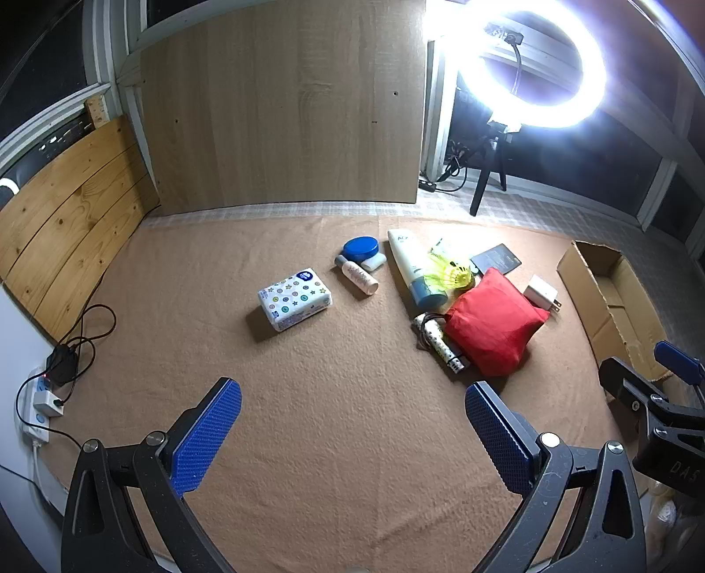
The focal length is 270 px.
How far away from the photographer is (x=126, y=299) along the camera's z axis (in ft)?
1.09

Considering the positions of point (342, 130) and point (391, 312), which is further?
point (342, 130)

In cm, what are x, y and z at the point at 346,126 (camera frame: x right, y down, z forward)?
(-0.9, -28.6, 38.3)

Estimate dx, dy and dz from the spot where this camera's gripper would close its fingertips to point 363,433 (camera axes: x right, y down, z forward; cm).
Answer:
(1.1, 9.0, 9.8)

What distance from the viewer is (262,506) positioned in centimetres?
18.0

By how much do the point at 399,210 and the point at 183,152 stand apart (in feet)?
1.45

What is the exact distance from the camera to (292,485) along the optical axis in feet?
0.64

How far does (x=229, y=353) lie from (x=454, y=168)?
1.737 ft

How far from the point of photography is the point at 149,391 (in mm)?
243

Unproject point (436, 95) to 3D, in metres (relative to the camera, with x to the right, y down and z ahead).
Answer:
(0.160, -0.385, 0.387)

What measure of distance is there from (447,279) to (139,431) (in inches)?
16.56

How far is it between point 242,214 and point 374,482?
1.547 ft

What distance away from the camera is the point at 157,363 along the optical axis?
267mm

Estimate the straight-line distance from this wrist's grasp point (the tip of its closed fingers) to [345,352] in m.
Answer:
0.15

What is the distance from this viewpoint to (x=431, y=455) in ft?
0.69

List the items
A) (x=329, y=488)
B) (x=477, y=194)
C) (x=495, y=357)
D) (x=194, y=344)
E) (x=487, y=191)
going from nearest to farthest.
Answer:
(x=329, y=488), (x=495, y=357), (x=194, y=344), (x=477, y=194), (x=487, y=191)

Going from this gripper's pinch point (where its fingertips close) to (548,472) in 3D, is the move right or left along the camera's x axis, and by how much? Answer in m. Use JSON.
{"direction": "right", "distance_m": 0.053}

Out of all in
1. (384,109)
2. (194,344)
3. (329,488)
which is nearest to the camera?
(329,488)

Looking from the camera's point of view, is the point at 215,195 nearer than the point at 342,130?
No

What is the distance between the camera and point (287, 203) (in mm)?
477

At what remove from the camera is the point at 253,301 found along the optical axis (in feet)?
1.08

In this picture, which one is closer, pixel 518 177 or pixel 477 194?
pixel 477 194

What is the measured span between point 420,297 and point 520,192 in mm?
481

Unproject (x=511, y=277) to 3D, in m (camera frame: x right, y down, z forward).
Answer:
(0.238, -0.033, 0.352)

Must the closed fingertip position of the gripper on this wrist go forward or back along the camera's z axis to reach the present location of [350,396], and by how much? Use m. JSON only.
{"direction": "forward", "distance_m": 0.123}

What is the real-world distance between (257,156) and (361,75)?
23.3cm

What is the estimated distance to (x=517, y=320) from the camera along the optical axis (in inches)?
9.83
